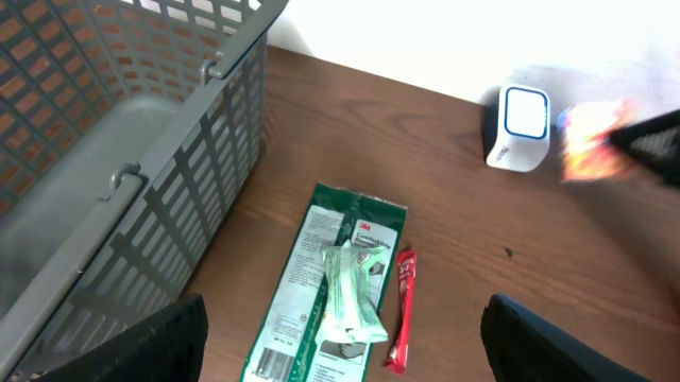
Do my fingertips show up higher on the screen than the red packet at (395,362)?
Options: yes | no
yes
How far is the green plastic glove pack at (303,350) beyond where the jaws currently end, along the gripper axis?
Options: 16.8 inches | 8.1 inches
8.1 inches
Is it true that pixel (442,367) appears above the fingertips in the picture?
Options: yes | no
no
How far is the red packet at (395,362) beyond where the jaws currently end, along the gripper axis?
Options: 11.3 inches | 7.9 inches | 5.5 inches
7.9 inches
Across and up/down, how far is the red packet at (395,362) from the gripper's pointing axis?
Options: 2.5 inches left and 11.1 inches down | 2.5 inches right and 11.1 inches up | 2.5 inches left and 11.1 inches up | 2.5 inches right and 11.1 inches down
2.5 inches right and 11.1 inches down
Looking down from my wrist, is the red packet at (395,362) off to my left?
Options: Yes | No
No
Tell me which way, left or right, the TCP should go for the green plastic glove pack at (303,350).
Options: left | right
left
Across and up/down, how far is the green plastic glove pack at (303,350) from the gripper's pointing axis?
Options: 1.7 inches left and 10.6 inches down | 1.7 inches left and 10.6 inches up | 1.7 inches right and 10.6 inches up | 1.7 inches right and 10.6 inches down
1.7 inches left and 10.6 inches down
